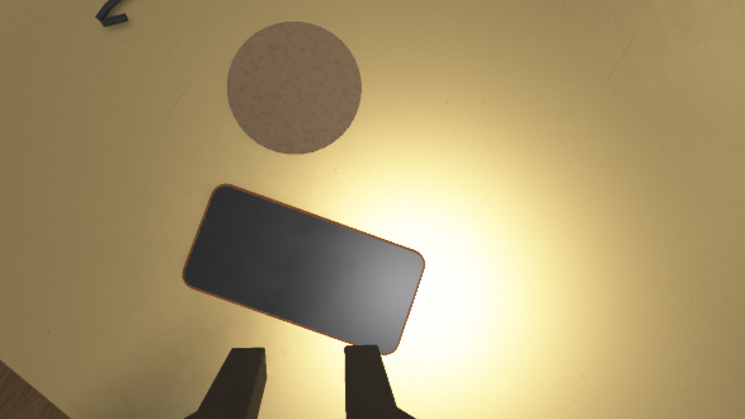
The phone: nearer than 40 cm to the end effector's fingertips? Yes
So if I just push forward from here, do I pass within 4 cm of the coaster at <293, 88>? No
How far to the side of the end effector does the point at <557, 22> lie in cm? right: 17.4
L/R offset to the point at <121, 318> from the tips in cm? left: 14.3
